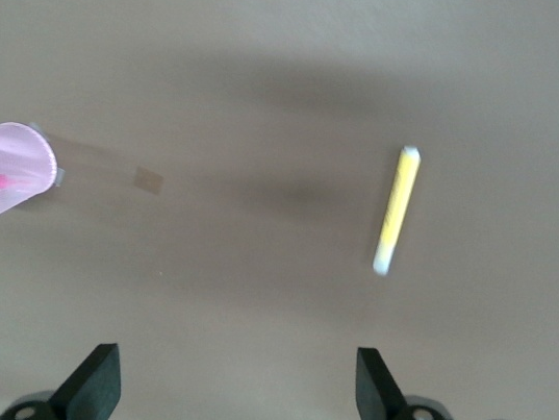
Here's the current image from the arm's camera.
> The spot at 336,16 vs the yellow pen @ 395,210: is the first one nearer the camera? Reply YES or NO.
YES
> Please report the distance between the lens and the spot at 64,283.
49.6 centimetres
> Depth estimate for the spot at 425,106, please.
36.7 centimetres
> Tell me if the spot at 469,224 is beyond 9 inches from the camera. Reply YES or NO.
YES
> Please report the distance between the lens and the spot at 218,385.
53.3 centimetres
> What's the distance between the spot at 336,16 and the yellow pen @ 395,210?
18.8 centimetres
